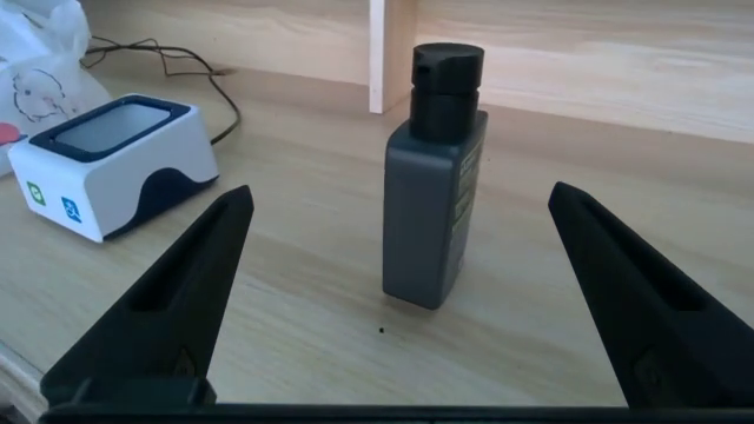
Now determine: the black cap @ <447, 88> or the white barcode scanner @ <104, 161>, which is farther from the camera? white barcode scanner
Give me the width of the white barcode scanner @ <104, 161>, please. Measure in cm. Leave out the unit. 13.7
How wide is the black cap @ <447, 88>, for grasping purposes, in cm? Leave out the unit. 2.7
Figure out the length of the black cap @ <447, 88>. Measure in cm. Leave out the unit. 4.1
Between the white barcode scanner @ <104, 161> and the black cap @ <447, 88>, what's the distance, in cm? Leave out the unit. 21.8
